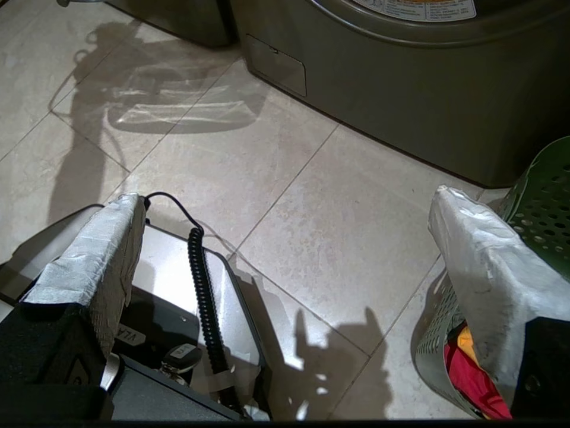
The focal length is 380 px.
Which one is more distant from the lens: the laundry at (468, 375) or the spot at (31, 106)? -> spot at (31, 106)
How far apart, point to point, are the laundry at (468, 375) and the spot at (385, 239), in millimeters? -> 314
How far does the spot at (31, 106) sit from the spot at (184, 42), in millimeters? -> 480
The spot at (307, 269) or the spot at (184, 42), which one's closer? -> spot at (307, 269)
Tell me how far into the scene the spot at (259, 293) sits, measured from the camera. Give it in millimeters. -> 795
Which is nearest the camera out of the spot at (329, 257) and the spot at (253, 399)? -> spot at (253, 399)
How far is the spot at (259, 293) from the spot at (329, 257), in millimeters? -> 165
